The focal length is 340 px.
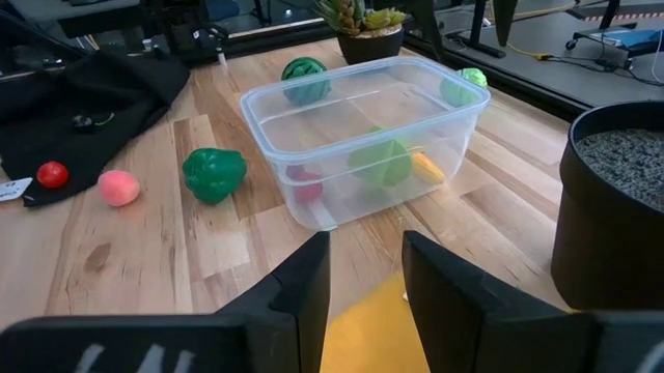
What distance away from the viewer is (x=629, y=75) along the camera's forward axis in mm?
2351

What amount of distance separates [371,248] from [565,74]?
112.27 inches

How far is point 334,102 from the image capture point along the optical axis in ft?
1.058

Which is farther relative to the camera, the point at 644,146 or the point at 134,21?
the point at 134,21

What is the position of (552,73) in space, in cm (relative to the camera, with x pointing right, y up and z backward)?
(158.0, 84.1, -245.6)

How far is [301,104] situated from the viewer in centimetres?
30.9

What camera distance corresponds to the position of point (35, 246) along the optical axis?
278 mm

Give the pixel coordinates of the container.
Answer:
[365,136]

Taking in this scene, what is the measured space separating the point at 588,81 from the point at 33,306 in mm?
2963

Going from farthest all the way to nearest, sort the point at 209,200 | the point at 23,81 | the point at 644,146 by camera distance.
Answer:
the point at 23,81 → the point at 209,200 → the point at 644,146

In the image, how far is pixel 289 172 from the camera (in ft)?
0.706

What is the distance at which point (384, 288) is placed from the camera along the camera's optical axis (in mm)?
202

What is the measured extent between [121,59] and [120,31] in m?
0.536

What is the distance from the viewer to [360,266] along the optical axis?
0.788 feet

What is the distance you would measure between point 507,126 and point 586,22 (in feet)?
12.096

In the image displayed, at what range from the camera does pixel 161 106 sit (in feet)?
1.513

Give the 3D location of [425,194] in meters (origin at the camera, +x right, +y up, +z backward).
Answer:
(0.078, -0.005, -0.295)

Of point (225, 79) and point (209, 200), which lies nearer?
point (209, 200)
